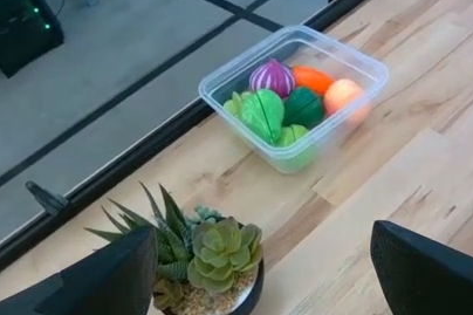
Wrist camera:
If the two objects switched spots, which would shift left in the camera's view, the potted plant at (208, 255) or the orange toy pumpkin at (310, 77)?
the orange toy pumpkin
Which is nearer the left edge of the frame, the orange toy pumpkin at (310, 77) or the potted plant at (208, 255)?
the potted plant
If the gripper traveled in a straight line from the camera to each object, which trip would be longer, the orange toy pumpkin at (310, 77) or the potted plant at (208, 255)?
the orange toy pumpkin
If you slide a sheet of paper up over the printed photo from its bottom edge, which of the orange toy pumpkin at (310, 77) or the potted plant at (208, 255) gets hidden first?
the potted plant
